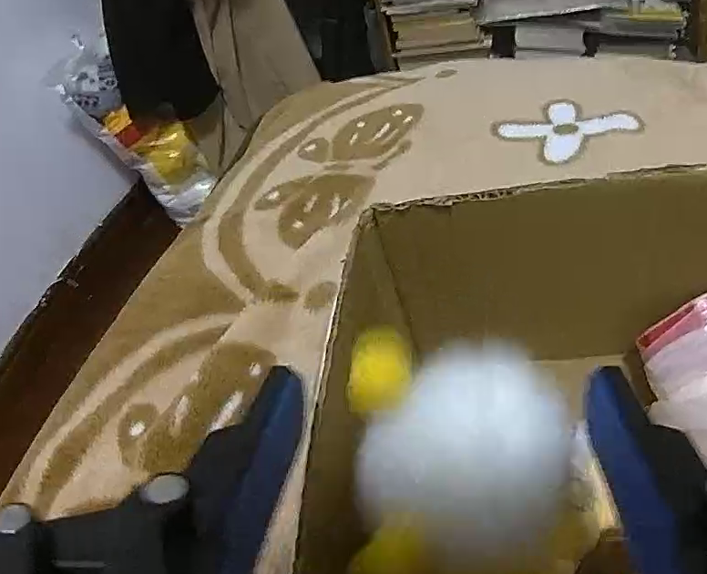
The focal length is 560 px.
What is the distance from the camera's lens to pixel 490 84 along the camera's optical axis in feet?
1.601

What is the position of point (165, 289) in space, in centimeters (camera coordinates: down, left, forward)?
(0.4, 14.1, 40.4)

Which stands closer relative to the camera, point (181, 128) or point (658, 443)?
point (658, 443)

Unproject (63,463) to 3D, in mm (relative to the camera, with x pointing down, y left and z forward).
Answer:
(111, 183, 304)

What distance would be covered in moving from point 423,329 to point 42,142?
1044mm

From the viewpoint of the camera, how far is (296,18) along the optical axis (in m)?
1.049

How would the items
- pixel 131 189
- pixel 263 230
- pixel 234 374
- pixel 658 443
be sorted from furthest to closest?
pixel 131 189, pixel 263 230, pixel 234 374, pixel 658 443

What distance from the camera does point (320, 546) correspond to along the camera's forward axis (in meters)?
0.135

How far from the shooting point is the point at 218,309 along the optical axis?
366 mm

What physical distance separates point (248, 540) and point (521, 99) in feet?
1.466

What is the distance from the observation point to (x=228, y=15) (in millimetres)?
983

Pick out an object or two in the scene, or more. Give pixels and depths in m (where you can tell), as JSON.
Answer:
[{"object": "plush toy", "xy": [464, 458]}, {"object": "cardboard box", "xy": [637, 221], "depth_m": 0.189}]

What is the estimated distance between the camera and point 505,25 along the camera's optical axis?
1024 mm

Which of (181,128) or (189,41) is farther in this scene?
(181,128)

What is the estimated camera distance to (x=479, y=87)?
48.5 cm

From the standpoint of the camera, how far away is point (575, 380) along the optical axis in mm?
248

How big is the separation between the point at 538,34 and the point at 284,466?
1.128 metres

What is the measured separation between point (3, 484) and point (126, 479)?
2.877 ft
